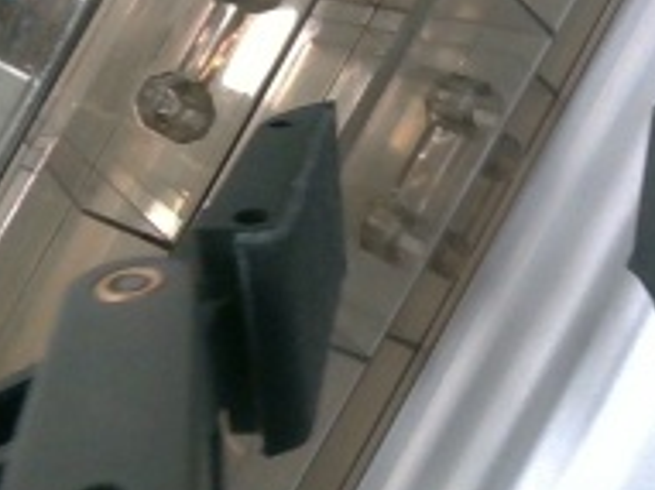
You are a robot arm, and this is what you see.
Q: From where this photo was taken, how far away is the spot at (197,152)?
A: It's 5.4 in away.
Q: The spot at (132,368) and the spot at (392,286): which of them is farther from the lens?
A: Probably the spot at (392,286).
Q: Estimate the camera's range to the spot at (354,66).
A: About 5.7 in from the camera.
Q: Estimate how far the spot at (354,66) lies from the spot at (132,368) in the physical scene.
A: About 3.6 in.
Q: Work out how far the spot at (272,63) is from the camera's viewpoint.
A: 5.4 in, roughly.
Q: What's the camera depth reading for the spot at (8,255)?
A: Its depth is about 5.0 in.
